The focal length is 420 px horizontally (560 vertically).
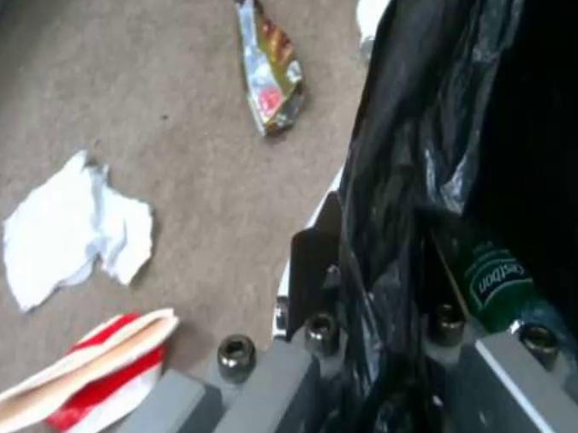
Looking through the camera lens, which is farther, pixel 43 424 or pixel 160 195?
pixel 160 195

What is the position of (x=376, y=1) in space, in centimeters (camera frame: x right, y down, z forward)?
(10.8, -19.9, 51.4)

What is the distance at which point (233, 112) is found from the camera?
51.9 centimetres

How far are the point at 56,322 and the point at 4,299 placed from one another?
0.071 meters

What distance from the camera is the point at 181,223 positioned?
1.494 feet

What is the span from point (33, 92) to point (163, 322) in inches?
15.24

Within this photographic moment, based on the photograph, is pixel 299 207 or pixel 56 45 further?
pixel 56 45

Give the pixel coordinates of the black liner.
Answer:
[402, 174]

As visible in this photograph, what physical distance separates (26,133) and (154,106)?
0.559 feet

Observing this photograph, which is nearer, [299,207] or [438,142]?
[438,142]

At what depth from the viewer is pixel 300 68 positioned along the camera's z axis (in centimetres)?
54.1

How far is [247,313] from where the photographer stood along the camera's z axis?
40.0 cm

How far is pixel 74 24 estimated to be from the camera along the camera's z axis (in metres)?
0.630

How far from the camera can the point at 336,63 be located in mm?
536

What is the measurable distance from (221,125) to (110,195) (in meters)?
0.140

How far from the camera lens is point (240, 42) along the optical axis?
567 millimetres

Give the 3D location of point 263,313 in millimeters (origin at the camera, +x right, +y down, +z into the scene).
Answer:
(-24, 70, 399)

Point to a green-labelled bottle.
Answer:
[501, 285]

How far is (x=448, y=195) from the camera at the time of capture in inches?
4.30
